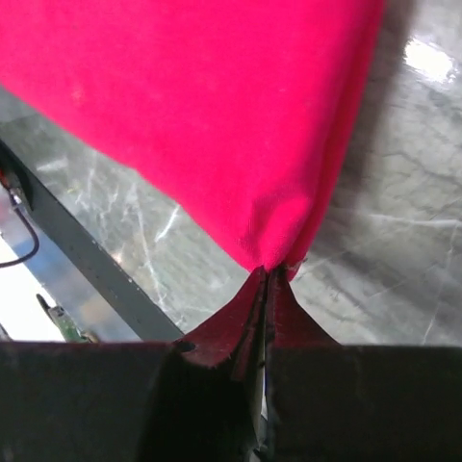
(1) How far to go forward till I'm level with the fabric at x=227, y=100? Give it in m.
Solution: 0.044
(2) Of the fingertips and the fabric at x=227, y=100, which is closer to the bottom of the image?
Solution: The fingertips.
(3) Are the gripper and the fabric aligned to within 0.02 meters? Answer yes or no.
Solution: No.
